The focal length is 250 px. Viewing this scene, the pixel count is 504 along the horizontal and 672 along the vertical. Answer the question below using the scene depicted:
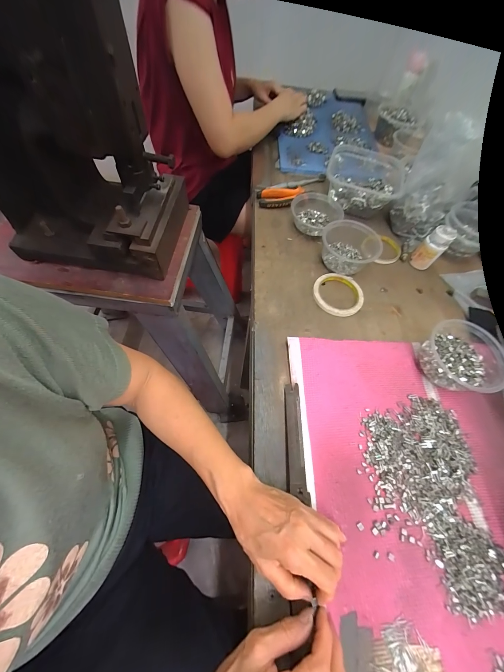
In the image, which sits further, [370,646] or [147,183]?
[147,183]

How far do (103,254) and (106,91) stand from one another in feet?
0.812

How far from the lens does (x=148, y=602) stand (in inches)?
15.52

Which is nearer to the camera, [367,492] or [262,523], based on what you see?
[262,523]

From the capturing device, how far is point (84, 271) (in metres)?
0.510

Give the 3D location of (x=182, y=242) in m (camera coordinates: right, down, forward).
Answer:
(-0.159, -0.213, 0.568)

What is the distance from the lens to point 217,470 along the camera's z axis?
0.965ft

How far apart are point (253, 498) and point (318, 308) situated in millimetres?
329

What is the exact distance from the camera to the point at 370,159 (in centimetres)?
67.5

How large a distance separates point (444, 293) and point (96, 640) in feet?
2.704

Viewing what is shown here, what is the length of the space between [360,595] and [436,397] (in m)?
0.285

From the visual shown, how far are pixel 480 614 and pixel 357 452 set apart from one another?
0.640 feet

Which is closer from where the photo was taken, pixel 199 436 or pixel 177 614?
pixel 199 436

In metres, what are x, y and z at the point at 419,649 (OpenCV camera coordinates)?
(0.178, 0.332, 0.264)

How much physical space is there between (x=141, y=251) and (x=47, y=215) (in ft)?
0.647

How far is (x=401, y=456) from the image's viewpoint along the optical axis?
34.9cm

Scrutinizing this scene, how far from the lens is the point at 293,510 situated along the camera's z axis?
10.69 inches

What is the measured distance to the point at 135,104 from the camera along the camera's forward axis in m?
0.384

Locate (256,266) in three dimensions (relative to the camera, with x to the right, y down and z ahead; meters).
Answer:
(0.009, -0.141, 0.506)

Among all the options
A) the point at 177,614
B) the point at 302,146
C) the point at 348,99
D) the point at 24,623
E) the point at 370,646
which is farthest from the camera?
the point at 348,99

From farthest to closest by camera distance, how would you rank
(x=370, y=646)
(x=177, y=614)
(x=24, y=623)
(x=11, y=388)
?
(x=177, y=614) > (x=370, y=646) > (x=24, y=623) > (x=11, y=388)

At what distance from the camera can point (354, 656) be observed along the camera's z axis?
257 millimetres

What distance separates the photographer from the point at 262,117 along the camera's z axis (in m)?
0.704
